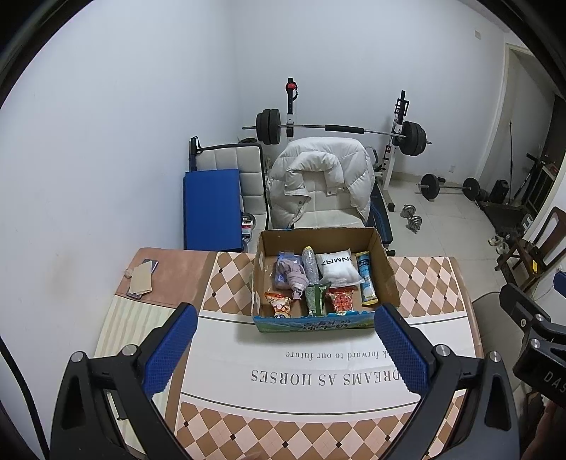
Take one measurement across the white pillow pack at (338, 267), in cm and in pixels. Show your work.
Real span: about 9.7 cm
Opposite edges: (336, 252), (341, 287)
Span in pixels = sqrt((341 - 336)^2 + (287 - 252)^2) = 35 px
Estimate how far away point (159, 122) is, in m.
0.705
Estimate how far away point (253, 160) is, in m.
1.050
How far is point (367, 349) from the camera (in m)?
0.456
